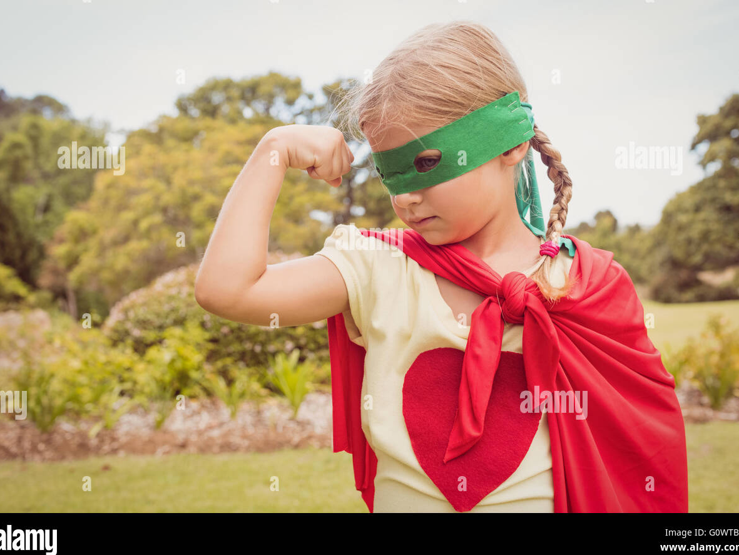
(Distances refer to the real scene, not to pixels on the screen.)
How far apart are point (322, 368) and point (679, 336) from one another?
617 cm

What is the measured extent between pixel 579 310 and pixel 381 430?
0.59m

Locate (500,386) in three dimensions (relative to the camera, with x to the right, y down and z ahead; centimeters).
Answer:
(33, 27, 155)

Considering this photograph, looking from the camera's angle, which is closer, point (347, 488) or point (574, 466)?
point (574, 466)

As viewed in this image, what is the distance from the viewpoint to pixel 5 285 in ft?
42.3

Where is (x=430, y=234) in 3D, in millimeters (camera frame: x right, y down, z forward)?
(156, -110, 1572)

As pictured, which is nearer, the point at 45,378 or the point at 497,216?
the point at 497,216

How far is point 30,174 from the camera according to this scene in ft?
59.9

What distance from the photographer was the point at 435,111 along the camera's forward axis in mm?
1511

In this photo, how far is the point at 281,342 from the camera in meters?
6.73

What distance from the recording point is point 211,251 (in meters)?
1.44

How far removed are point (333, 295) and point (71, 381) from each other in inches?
205

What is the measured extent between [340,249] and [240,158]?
924 cm

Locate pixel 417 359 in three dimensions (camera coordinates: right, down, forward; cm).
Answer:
(12, 21, 155)

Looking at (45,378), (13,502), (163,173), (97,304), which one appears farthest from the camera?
(97,304)

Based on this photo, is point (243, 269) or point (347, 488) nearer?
point (243, 269)

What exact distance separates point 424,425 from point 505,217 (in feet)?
1.98

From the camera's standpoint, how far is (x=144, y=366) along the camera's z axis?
603 cm

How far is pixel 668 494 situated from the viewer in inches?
64.5

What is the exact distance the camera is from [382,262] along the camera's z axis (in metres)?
1.62

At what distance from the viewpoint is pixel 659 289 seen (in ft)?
45.7

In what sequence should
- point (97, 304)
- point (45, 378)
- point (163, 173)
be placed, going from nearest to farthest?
point (45, 378)
point (163, 173)
point (97, 304)
